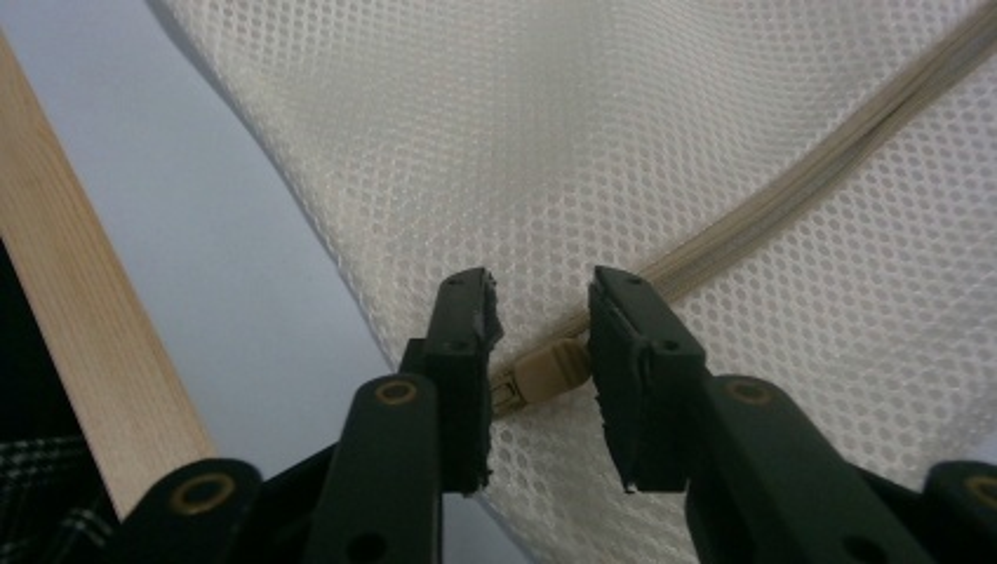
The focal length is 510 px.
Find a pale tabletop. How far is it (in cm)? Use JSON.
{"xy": [186, 247], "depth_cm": 14.1}
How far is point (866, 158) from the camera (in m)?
0.14
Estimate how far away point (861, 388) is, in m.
0.12
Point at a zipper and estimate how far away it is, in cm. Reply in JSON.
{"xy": [812, 196], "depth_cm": 13.4}
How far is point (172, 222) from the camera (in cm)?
14.5
